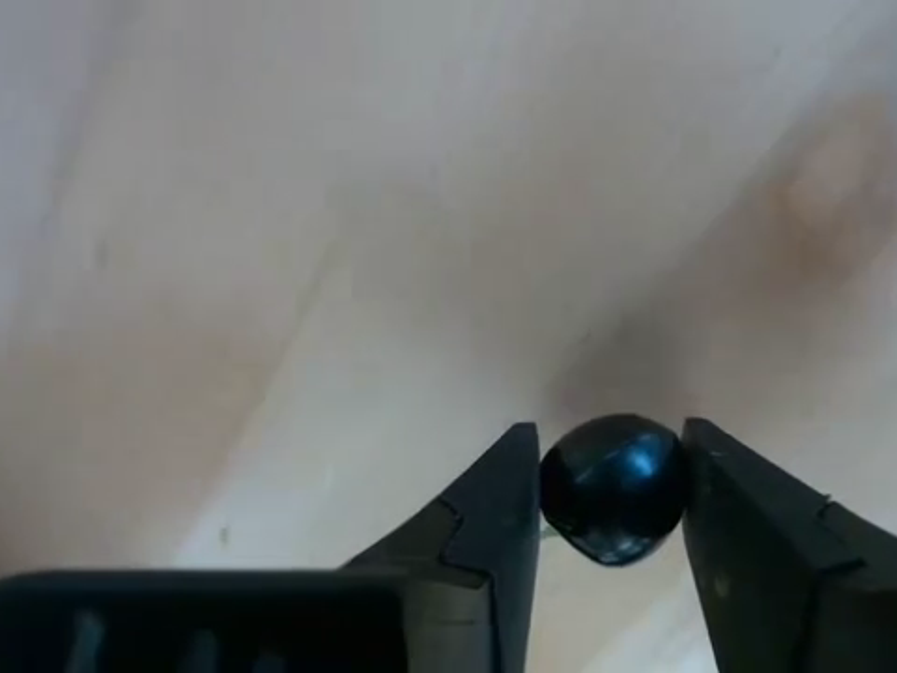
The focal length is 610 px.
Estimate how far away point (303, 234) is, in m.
0.112
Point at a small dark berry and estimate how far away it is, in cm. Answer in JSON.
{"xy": [615, 490], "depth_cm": 9.2}
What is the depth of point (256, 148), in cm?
10.6
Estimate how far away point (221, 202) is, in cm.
11.0
